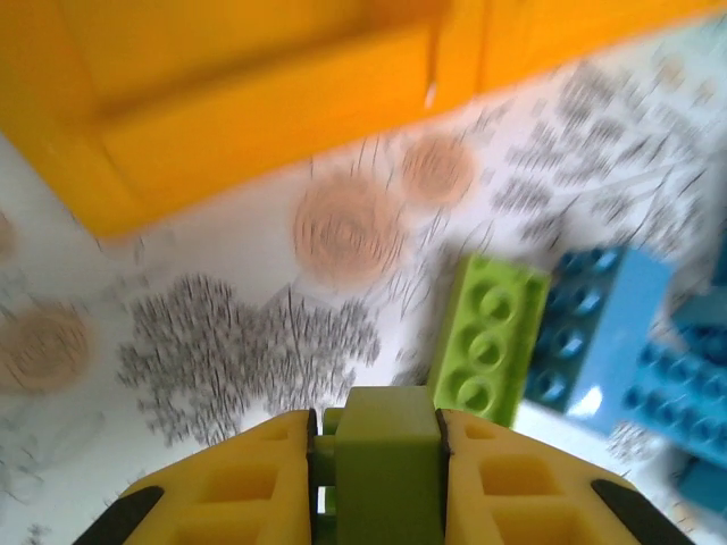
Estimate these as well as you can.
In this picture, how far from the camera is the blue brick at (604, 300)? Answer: 145 millimeters
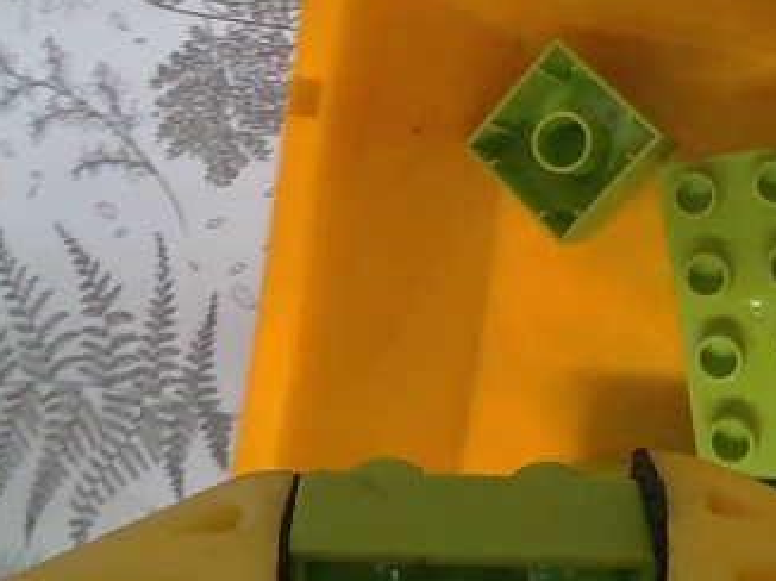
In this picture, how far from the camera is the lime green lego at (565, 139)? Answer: 199 millimeters
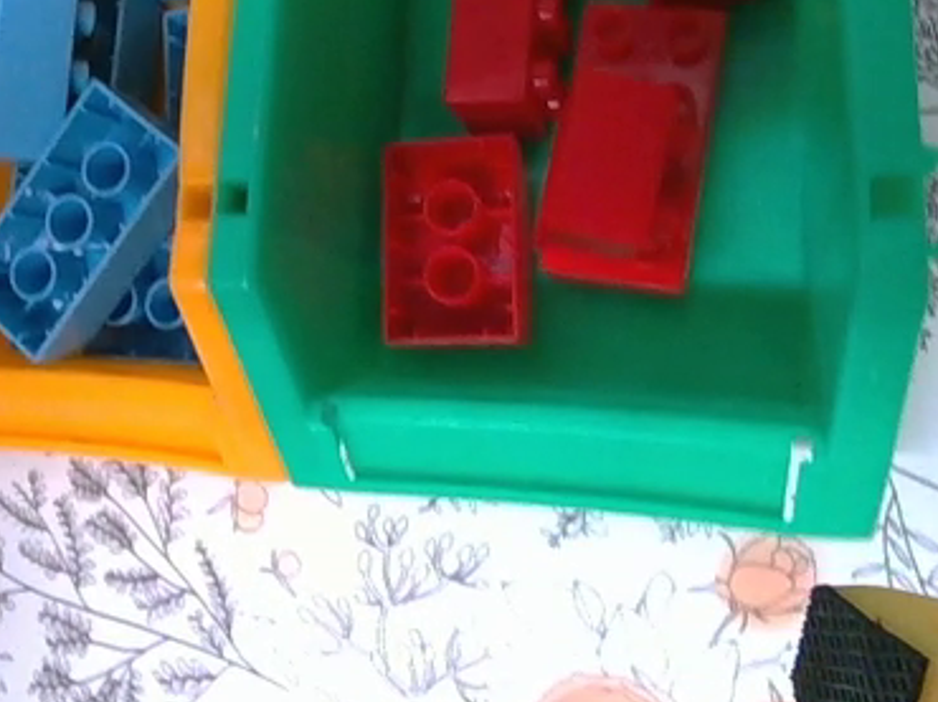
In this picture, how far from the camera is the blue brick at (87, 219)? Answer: 248 millimeters
